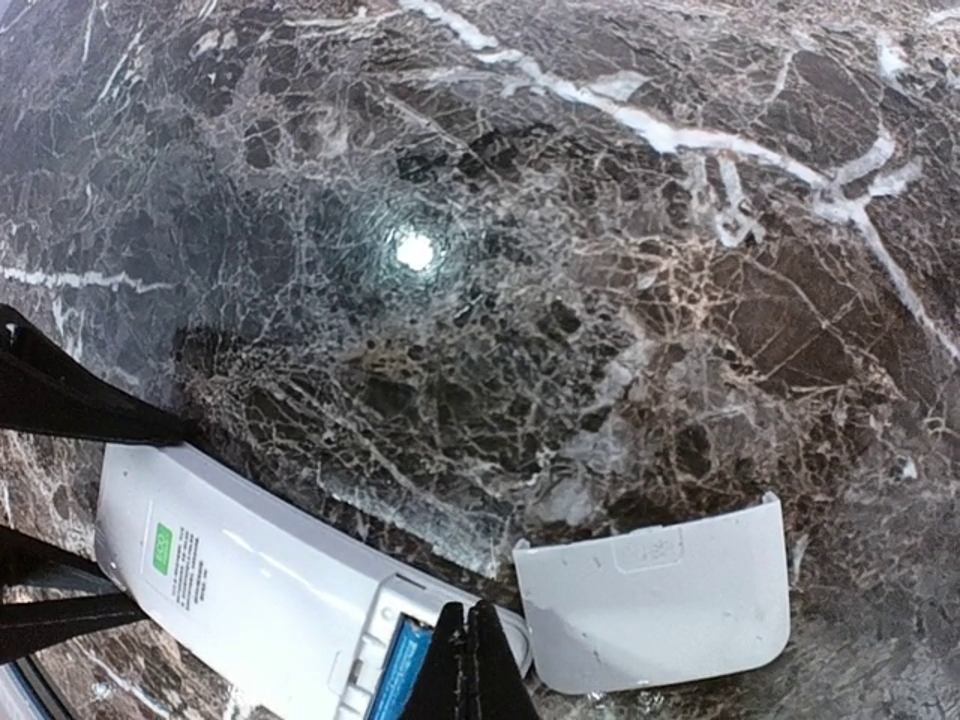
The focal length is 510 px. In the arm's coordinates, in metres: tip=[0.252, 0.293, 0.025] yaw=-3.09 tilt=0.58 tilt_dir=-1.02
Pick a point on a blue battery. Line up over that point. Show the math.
Blue battery: at (411, 641)
Where the gripper would land: (490, 592)
Gap right in the image ≈ -0.014 m
Gap up in the image ≈ -0.009 m
Image right, in the arm's axes = (cos(yaw), sin(yaw)) = (cos(-3.09), sin(-3.09)) = (-0.999, -0.052)
Image up, in the arm's axes = (-sin(yaw), cos(yaw)) = (0.052, -0.999)
Move = gap right * image right + gap up * image up = -0.014 * (-0.999, -0.052) + (-0.009) * (0.052, -0.999) = (0.014, 0.010) m
Target = tip + move = (0.252, 0.293) + (0.014, 0.010) = (0.266, 0.303) m
Distance to move = sqrt(0.014^2 + 0.010^2) = 0.017 m
Lined up before moving (within 0.02 m)? 0.017 < 0.02, so yes
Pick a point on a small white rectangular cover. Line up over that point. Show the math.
Small white rectangular cover: at (678, 603)
Where the gripper would land: (490, 592)
Gap right in the image ≈ 0.041 m
Gap up in the image ≈ 0.004 m
Image right, in the arm's axes = (cos(yaw), sin(yaw)) = (cos(-3.09), sin(-3.09)) = (-0.999, -0.052)
Image up, in the arm's axes = (-sin(yaw), cos(yaw)) = (0.052, -0.999)
Move = gap right * image right + gap up * image up = 0.041 * (-0.999, -0.052) + 0.004 * (0.052, -0.999) = (-0.041, -0.006) m
Target = tip + move = (0.252, 0.293) + (-0.041, -0.006) = (0.211, 0.287) m
Distance to move = sqrt((-0.041)^2 + (-0.006)^2) = 0.041 m
Lined up before moving (within 0.02 m)? 0.041 >= 0.02, so no
